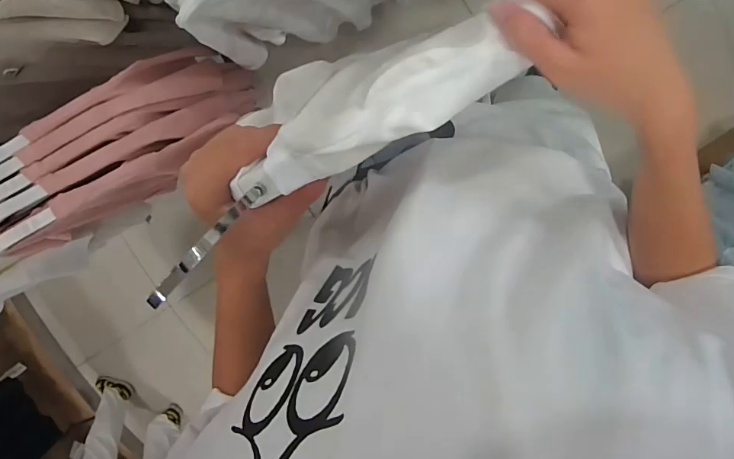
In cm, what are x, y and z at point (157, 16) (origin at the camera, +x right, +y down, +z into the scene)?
(-41.8, -38.8, 77.5)

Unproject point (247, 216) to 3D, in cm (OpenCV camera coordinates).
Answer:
(-8.1, -0.7, 31.5)

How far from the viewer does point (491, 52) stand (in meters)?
0.265

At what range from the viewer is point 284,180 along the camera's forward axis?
0.884 ft

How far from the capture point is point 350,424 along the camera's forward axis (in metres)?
0.202

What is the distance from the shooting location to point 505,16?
0.248 m

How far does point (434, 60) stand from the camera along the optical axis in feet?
0.885

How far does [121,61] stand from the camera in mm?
709

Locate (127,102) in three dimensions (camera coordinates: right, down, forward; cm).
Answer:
(-33.4, -16.0, 56.9)

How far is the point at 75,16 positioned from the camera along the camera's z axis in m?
0.516

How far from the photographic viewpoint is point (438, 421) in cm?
19.3

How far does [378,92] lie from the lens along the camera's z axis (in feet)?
0.896
